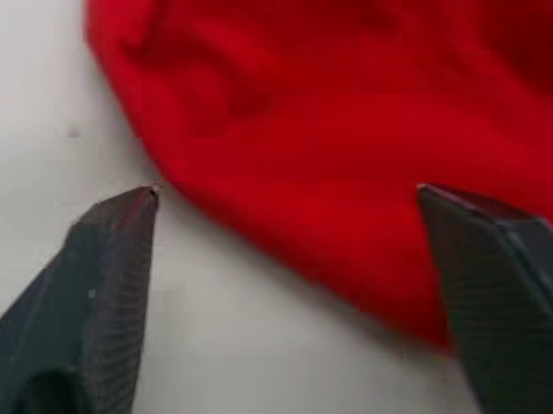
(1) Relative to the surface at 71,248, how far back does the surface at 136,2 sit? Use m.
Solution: 0.055
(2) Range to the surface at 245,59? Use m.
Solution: 0.122
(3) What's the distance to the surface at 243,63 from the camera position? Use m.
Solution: 0.121
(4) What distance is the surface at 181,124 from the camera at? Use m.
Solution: 0.118
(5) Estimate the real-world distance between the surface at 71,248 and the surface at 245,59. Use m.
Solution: 0.069
